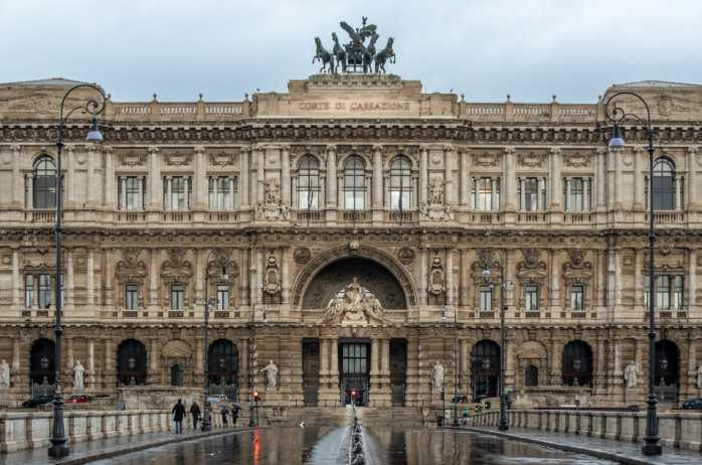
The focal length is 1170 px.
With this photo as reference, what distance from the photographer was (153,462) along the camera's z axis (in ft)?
119

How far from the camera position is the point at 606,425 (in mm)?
48094

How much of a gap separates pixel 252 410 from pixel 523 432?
2521 centimetres

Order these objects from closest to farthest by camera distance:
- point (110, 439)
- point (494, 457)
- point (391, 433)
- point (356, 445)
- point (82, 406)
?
point (356, 445)
point (494, 457)
point (110, 439)
point (391, 433)
point (82, 406)

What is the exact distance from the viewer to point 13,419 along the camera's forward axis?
38969 mm

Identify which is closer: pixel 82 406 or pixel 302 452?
pixel 302 452

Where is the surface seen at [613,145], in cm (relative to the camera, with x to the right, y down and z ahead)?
(1013, -335, 4494)

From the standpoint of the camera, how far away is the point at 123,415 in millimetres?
53188

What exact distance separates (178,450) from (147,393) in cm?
3518

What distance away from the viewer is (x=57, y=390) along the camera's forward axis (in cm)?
4066

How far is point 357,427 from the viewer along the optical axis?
43938 millimetres

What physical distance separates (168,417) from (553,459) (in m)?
31.9

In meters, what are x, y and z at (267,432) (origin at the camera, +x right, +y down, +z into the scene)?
(-4.65, 11.05, 64.56)

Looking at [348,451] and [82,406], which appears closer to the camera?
[348,451]

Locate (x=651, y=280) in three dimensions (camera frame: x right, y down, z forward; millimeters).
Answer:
(14553, 2316, 56531)

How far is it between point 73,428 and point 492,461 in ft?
59.6

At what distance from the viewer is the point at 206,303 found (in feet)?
236

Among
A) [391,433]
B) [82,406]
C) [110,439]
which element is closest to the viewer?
[110,439]

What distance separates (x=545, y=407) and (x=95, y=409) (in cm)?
2966

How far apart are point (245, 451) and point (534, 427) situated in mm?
24196

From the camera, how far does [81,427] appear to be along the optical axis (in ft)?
155

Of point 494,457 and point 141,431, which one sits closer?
point 494,457

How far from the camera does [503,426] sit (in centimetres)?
6238
